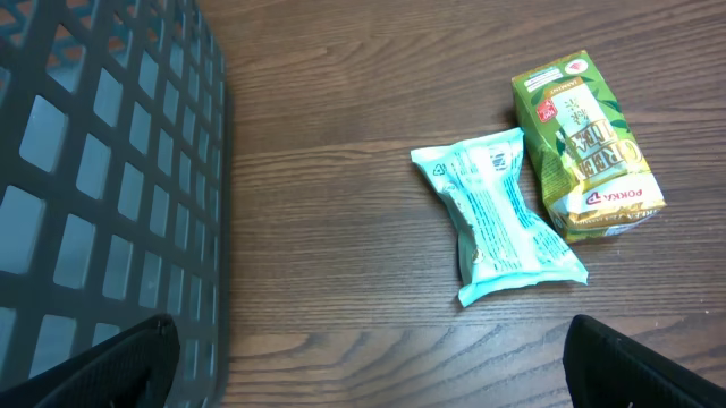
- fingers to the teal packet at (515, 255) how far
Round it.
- 17 centimeters.
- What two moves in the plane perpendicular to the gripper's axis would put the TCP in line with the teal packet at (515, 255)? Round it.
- Right by 10 centimeters, down by 6 centimeters.
